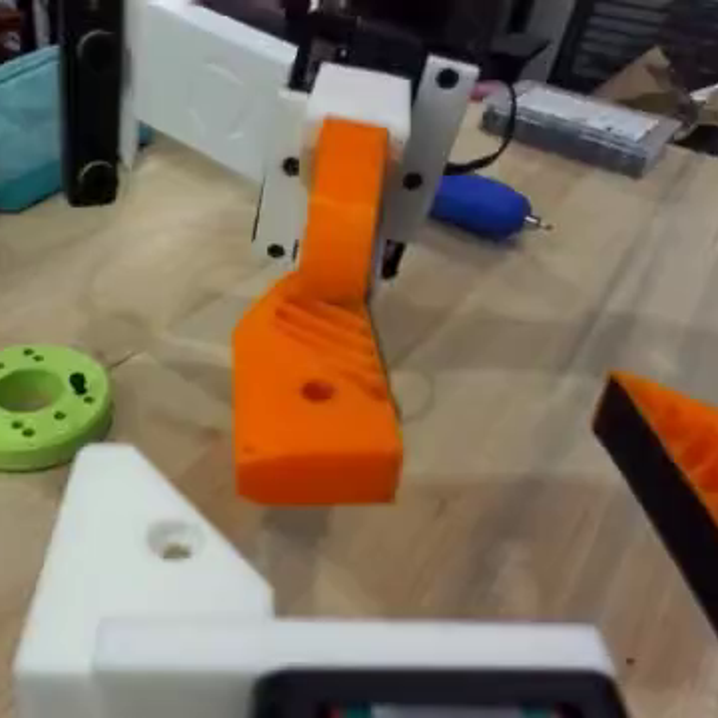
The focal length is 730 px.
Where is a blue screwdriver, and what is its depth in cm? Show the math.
Position in the image: (481, 206)
Edges: (485, 235), (502, 184)
Size in pixels = sqrt((502 - 485)^2 + (235 - 184)^2) = 54 px
True size ≈ 4.4 cm
Depth = focal length * true size / size in pixels = 730 * 4.4 / 54 = 59.5 cm
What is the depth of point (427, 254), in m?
0.598
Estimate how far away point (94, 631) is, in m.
0.115
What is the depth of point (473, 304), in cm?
54.4
